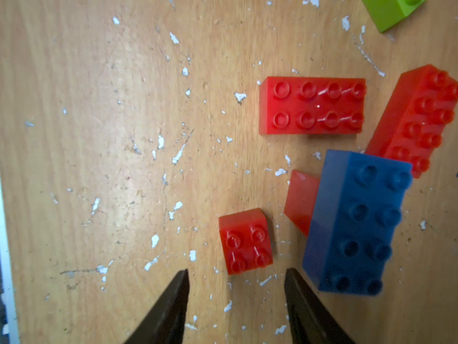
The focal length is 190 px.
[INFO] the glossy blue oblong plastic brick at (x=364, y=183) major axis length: 6.1 cm
